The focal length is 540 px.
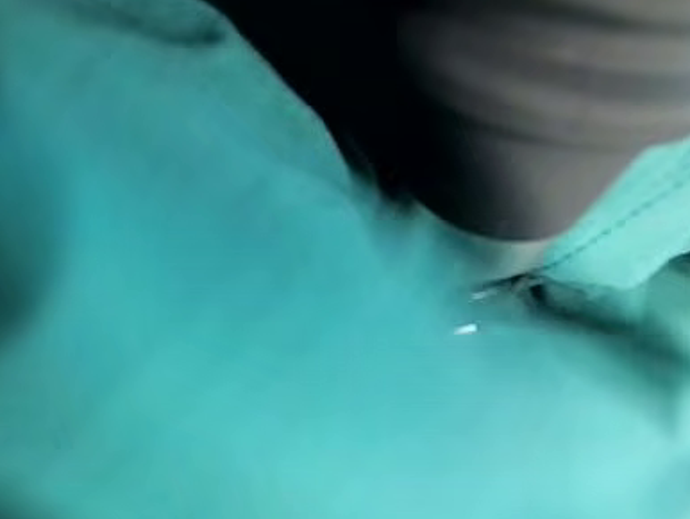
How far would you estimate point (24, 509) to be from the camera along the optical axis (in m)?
0.07

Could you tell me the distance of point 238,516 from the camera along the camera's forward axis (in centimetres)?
8.1

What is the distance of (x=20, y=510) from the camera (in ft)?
0.23

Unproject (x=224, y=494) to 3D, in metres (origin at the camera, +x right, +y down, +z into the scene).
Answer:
(-0.018, 0.033, 0.080)

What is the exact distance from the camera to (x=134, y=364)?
76 millimetres

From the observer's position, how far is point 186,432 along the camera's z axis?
0.08 metres

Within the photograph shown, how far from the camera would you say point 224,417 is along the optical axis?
0.08 meters

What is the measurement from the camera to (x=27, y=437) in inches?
2.76

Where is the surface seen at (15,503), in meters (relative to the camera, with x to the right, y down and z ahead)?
(-0.043, 0.032, 0.070)

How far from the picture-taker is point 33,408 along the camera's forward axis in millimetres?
70

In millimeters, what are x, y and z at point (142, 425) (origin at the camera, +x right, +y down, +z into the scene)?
(-28, 23, 76)

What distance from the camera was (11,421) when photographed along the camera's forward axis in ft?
0.23
